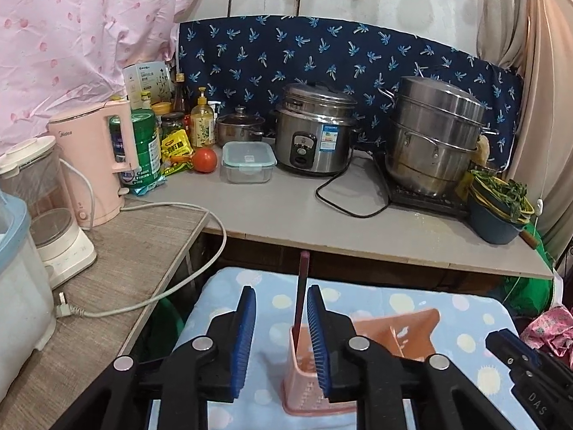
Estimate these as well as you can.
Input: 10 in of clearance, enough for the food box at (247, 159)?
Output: yes
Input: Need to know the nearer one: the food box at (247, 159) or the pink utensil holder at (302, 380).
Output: the pink utensil holder
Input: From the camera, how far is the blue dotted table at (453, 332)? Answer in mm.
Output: around 401 mm
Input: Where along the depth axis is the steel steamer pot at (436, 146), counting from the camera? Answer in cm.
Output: around 58.7 cm
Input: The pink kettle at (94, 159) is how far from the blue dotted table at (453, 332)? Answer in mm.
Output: around 776 mm
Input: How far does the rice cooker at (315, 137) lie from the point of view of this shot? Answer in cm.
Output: around 72.2 cm
